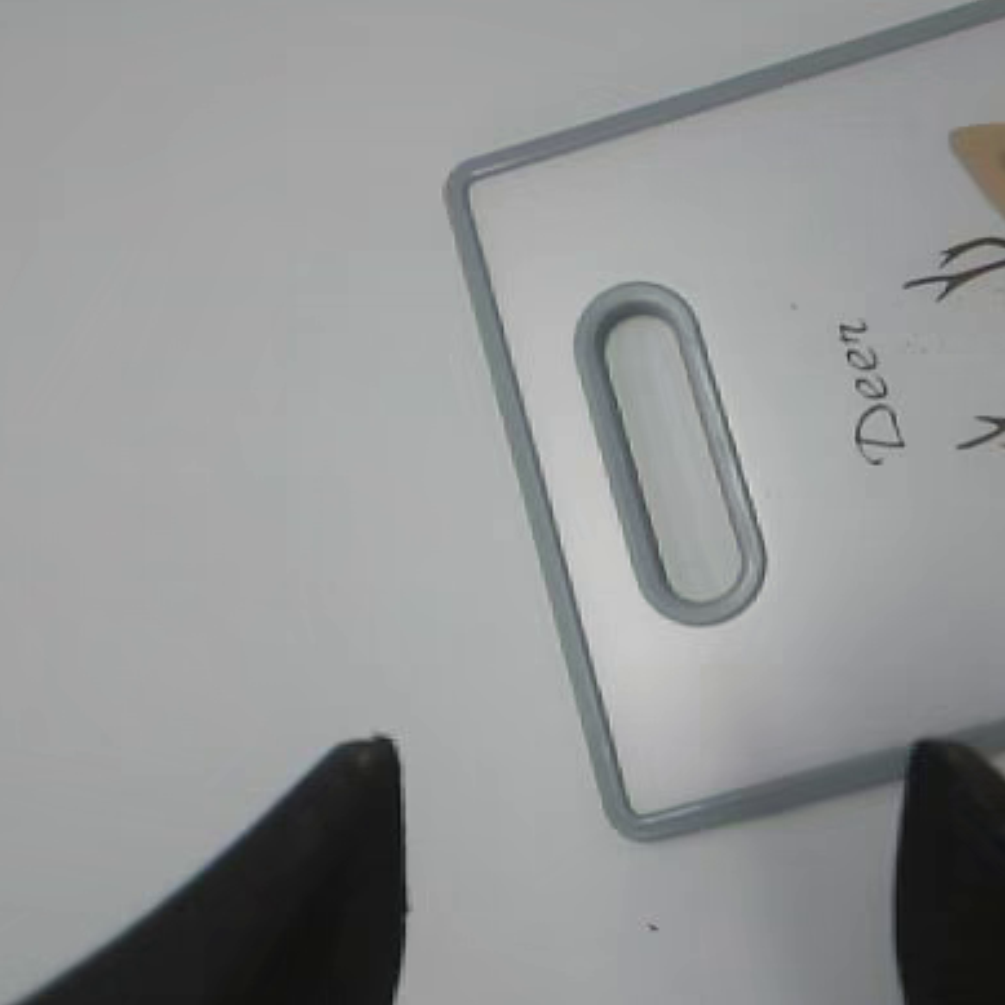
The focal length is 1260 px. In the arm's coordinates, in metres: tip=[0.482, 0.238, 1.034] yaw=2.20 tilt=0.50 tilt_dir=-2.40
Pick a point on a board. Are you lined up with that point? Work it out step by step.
Board: at (567, 437)
Where the gripper would land: (686, 729)
Error right in the image ~ -0.038 m
Error up in the image ~ 0.091 m
Image right, in the arm's axes = (cos(yaw), sin(yaw)) = (cos(2.20), sin(2.20)) = (-0.589, 0.808)
Image up, in the arm's axes = (-sin(yaw), cos(yaw)) = (-0.808, -0.589)
Move = error right * image right + error up * image up = -0.038 * (-0.589, 0.808) + 0.091 * (-0.808, -0.589) = (-0.051, -0.084) m
Goal = tip + move = (0.482, 0.238) + (-0.051, -0.084) = (0.431, 0.154) m
Length of the move = sqrt((-0.051)**2 + (-0.084)**2) = 0.098 m
Lined up (within 0.02 m)? 0.098 >= 0.02, so no
